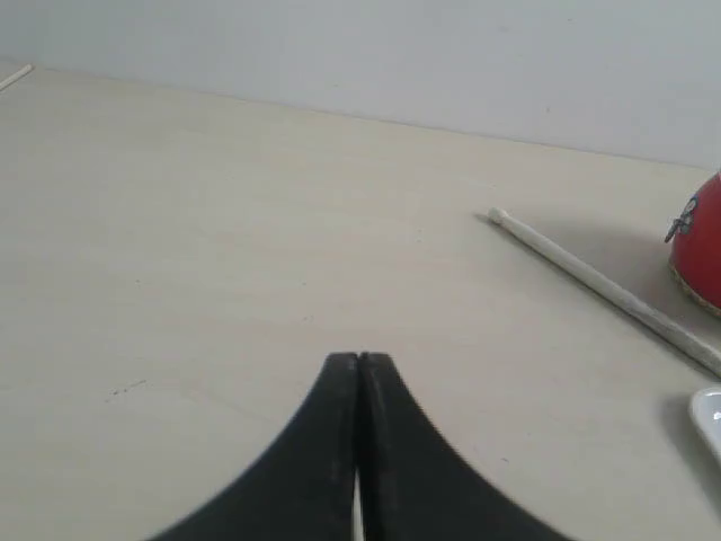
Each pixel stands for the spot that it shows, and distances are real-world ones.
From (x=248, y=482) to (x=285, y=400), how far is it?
0.261 metres

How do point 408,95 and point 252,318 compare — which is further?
point 408,95

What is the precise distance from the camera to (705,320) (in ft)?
1.442

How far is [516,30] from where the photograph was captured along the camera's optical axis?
60.6 cm

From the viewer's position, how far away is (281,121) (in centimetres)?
62.8

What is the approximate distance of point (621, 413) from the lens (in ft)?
1.153

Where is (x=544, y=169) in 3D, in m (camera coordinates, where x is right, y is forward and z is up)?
(0.208, 0.623, 0.084)

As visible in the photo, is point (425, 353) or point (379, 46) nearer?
point (425, 353)

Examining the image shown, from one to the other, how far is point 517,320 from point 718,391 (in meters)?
0.132

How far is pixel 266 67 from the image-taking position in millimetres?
641

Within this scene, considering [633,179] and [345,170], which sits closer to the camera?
[345,170]

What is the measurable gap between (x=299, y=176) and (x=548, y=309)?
0.256 meters

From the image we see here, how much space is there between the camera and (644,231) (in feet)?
1.775

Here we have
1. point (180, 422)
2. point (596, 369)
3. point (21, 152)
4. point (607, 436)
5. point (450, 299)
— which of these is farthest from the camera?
point (21, 152)

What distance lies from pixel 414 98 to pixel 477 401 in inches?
16.26

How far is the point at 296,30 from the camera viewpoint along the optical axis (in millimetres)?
615

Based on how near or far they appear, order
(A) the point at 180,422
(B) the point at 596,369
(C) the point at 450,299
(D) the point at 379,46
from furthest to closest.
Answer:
(D) the point at 379,46
(C) the point at 450,299
(B) the point at 596,369
(A) the point at 180,422

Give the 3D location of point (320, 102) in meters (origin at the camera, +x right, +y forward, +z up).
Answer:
(-0.045, 0.663, 0.171)

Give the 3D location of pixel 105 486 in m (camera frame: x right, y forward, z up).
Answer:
(-0.121, 0.269, -0.116)

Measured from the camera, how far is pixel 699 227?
441 millimetres

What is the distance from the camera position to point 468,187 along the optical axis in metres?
0.562

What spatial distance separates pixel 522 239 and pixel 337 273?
0.602 ft

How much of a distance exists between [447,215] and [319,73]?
0.250 m
